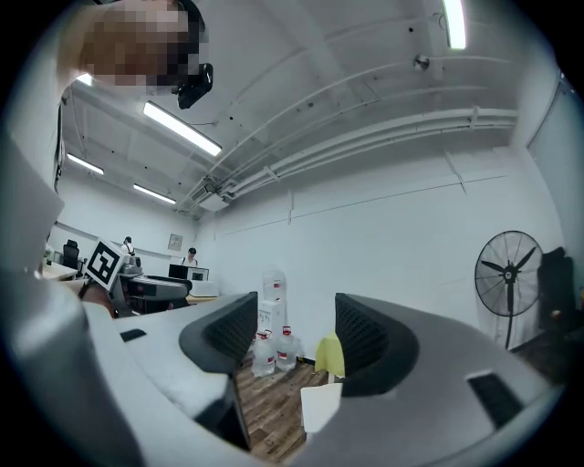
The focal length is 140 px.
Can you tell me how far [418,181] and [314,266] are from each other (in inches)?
72.88

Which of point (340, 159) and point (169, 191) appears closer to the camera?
point (340, 159)

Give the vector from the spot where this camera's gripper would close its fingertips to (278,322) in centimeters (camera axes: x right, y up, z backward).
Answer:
(-21.0, -130.7, -167.9)

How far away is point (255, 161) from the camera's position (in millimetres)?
2519

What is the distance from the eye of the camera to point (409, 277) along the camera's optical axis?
3.987 feet

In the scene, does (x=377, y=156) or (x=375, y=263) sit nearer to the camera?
(x=375, y=263)

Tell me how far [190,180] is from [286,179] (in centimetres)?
290.0

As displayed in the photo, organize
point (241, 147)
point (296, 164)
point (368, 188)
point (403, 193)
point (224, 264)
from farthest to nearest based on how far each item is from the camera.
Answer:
point (224, 264), point (241, 147), point (296, 164), point (368, 188), point (403, 193)

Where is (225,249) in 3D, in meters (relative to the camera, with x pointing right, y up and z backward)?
(-1.792, -0.534, -3.415)

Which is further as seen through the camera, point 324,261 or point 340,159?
point 340,159

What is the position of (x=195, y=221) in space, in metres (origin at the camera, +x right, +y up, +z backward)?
(-4.208, 0.349, -5.210)

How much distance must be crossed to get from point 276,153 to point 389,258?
9.567ft

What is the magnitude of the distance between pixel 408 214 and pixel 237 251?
3.247 meters

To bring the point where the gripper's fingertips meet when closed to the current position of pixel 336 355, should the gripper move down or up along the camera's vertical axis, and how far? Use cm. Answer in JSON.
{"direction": "down", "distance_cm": 94.2}

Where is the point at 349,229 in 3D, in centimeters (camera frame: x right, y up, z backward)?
(74.4, -0.1, -178.1)

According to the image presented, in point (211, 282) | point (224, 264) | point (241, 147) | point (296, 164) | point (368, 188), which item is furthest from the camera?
point (224, 264)

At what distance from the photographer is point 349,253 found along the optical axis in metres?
1.698

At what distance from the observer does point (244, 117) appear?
2.085m

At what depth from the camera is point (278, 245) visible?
94.44 inches

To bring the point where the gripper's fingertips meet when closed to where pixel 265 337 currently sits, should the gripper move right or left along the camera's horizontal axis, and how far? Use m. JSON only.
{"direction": "left", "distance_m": 0.352}

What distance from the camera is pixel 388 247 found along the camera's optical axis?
56.69 inches

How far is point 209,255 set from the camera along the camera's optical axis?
3930 millimetres

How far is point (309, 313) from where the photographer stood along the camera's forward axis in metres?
1.742

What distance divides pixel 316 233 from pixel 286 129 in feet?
7.167

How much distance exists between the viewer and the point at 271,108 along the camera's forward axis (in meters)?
1.973

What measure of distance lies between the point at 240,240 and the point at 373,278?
9.133 feet

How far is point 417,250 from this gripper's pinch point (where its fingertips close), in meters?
1.807
